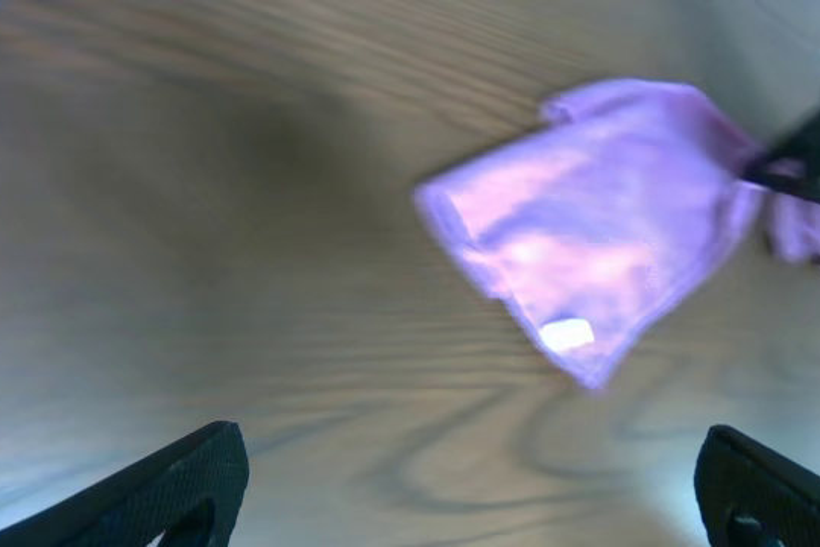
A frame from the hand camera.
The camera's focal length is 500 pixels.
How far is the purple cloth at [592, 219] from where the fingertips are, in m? 0.32 metres
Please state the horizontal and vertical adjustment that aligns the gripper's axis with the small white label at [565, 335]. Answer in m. 0.07 metres right, 0.12 metres down
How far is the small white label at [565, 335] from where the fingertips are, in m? 0.27 metres
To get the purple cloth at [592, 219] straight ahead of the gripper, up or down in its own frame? down
